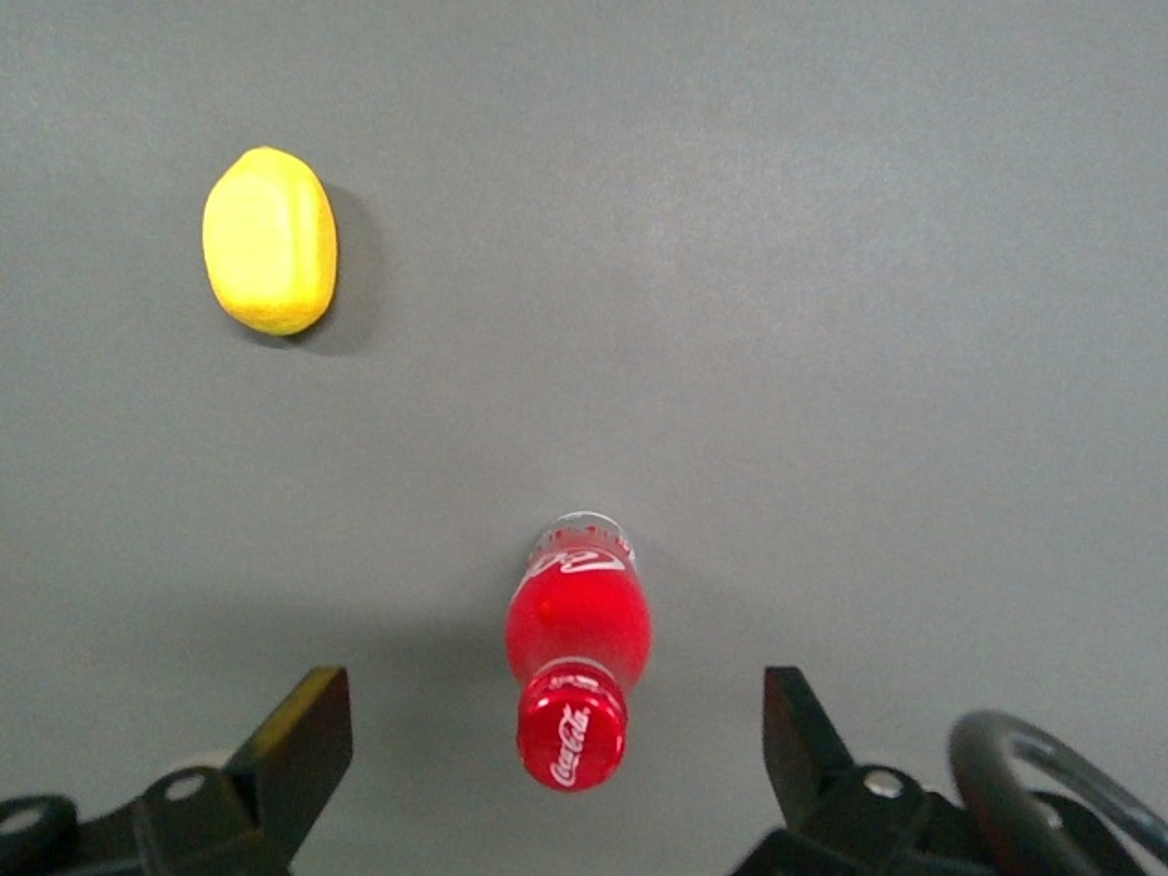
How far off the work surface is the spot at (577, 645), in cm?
15 cm
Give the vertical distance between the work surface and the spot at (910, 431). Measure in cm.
0 cm
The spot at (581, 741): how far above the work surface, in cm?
19 cm
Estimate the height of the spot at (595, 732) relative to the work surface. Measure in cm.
19 cm
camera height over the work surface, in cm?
34 cm
